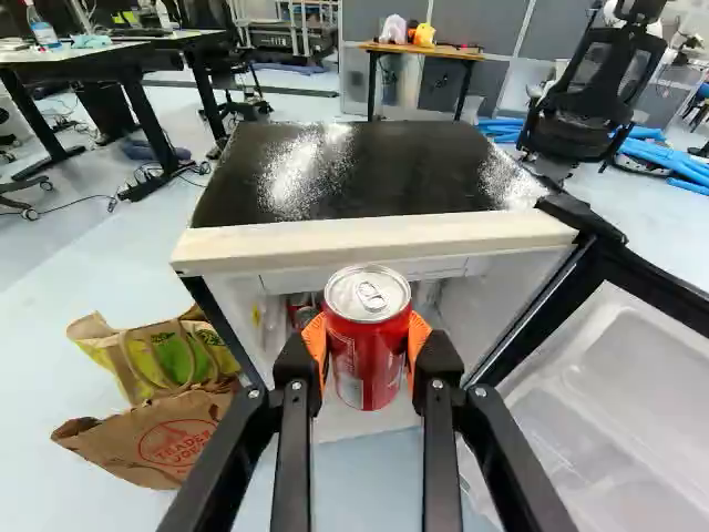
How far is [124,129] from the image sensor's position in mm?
2497

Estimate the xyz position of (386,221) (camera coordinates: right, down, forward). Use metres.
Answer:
(0.024, -0.063, 0.294)

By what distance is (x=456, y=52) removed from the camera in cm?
211.4

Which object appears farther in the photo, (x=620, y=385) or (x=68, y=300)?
(x=68, y=300)

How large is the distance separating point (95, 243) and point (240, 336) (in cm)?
171.6

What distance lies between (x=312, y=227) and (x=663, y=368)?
0.403 meters

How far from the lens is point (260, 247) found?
25.3 cm

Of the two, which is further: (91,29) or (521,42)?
(521,42)

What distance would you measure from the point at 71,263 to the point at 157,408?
1293mm

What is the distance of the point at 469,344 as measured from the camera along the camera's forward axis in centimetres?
54.0

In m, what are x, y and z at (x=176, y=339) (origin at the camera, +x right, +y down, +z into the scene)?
(-0.587, 0.193, 0.817)

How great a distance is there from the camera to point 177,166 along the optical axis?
1.883m

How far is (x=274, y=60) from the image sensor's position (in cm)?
442.1

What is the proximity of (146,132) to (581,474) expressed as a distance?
2399 millimetres

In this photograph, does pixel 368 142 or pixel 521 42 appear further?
pixel 521 42

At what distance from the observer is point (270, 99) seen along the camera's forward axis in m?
3.382

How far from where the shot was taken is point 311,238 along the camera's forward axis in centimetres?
26.6
